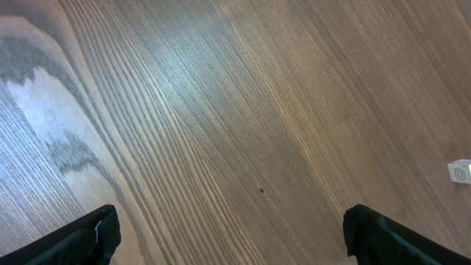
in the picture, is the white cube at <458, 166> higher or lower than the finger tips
higher
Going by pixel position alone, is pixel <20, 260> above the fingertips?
no
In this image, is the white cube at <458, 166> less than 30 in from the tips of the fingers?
yes
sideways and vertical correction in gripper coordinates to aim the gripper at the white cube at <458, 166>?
13.5 in to the right; 5.3 in down
